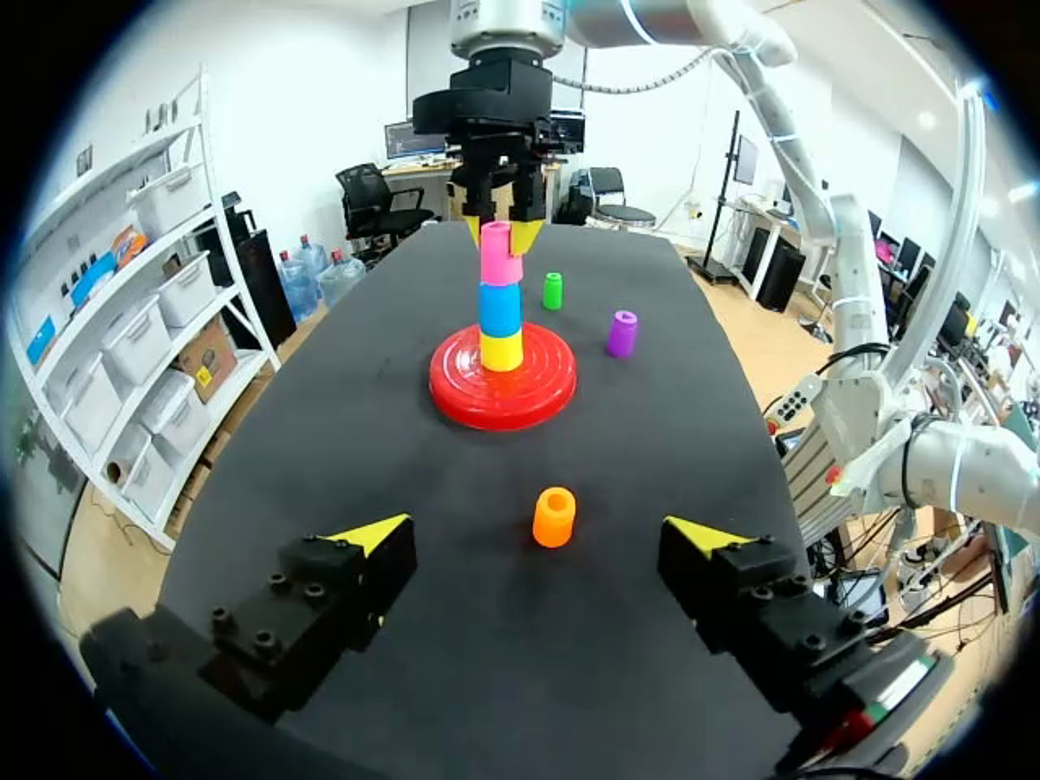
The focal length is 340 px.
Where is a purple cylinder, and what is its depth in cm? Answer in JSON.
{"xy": [621, 333], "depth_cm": 42.2}
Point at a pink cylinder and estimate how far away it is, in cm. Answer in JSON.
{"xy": [496, 254], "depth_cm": 28.8}
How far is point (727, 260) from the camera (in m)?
2.143
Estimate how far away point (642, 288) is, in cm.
59.0
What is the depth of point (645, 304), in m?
0.549
